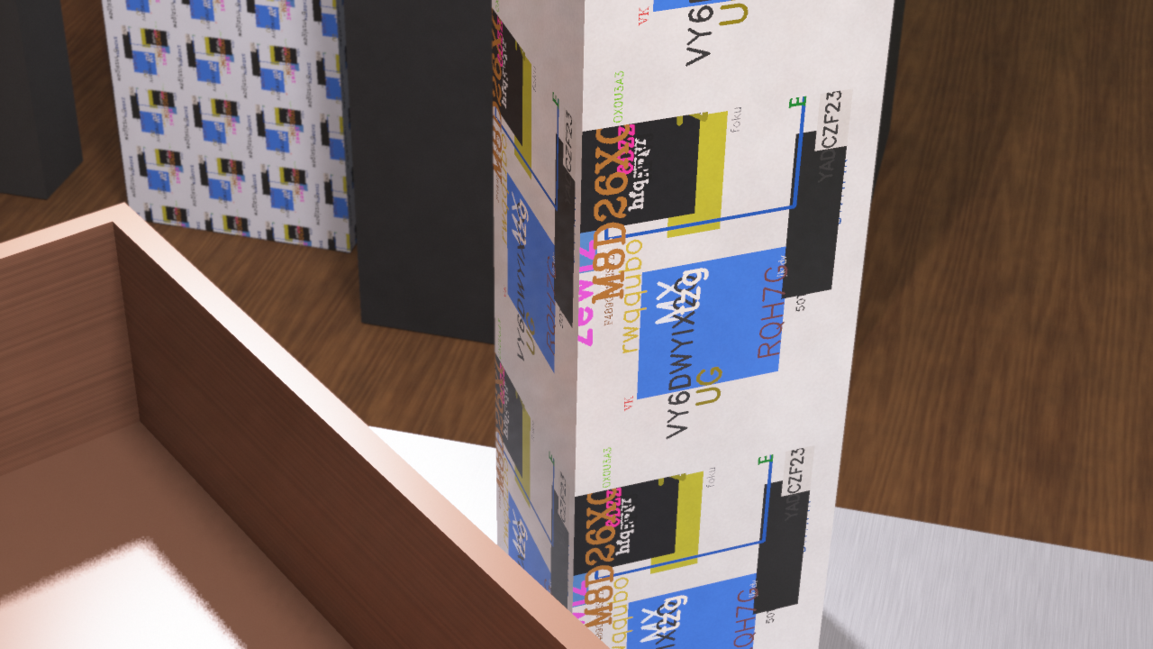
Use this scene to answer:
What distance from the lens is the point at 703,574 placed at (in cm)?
49.7

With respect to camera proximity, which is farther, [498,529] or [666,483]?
[498,529]

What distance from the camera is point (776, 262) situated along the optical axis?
0.449 meters

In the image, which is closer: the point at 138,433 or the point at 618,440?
the point at 618,440

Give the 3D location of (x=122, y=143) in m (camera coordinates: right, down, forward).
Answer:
(-0.556, -0.221, 2.412)

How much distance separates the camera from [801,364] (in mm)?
469

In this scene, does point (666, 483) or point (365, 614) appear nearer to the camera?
point (666, 483)

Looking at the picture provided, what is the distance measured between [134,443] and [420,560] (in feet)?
0.525

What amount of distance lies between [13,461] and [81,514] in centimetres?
3.1

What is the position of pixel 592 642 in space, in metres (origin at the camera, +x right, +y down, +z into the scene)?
(0.003, 0.069, 0.426)

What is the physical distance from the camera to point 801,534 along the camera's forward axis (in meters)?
0.501

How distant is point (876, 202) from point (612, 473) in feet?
6.948

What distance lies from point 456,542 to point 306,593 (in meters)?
0.102

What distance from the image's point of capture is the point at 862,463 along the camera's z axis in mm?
2096

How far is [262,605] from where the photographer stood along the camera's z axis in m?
0.539

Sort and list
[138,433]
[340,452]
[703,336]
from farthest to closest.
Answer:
[138,433]
[340,452]
[703,336]

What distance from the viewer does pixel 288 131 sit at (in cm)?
234.0

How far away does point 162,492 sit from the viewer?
1.897 ft

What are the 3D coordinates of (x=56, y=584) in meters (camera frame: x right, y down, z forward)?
(-0.144, 0.072, 0.545)

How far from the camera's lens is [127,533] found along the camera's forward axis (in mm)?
563

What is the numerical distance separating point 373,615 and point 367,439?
2.04 inches

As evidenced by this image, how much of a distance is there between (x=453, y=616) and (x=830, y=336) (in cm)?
11.1

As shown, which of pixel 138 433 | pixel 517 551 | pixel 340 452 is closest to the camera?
pixel 340 452
